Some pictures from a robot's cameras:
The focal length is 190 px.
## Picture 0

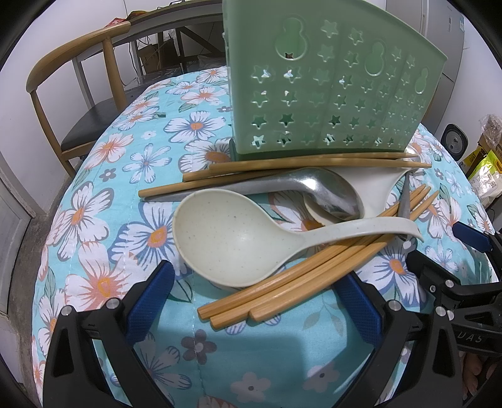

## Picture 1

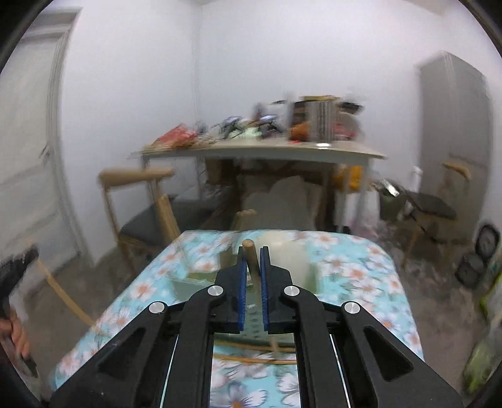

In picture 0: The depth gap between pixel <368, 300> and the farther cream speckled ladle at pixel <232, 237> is 0.043 m.
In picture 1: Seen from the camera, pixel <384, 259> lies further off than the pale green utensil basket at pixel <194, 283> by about 0.195 m.
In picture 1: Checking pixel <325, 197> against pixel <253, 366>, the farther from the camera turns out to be pixel <325, 197>.
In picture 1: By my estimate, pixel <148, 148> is 0.928 m from the camera.
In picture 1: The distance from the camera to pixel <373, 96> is 1.418 m.
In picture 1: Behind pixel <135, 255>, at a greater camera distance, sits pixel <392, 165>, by 0.390 m.
